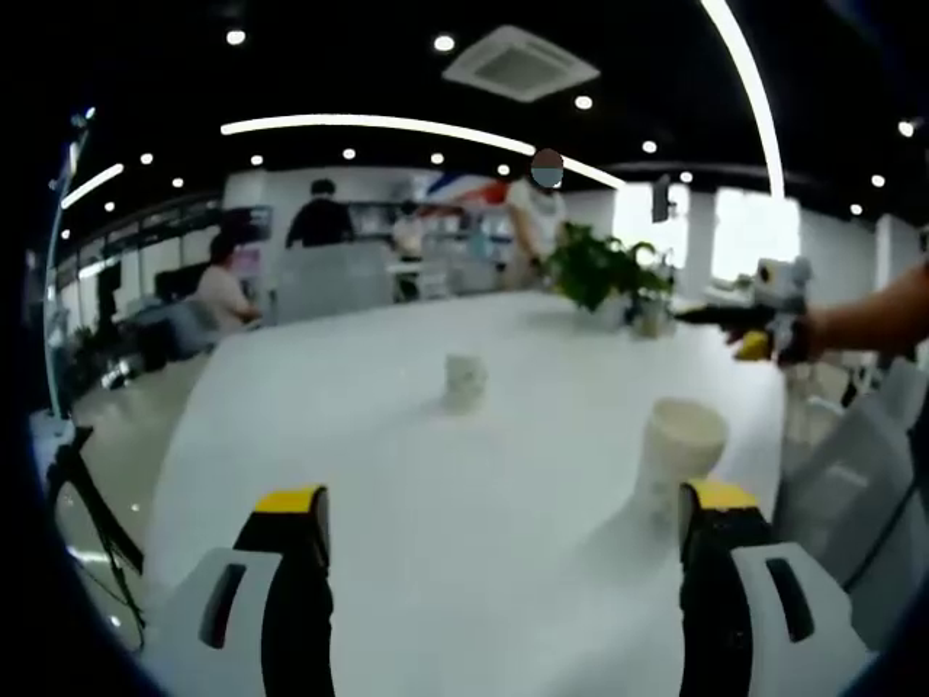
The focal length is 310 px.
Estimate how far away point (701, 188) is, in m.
3.972
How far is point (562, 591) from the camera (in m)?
0.178
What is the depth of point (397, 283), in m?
2.849
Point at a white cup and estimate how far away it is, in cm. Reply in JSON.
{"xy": [466, 373], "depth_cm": 41.2}
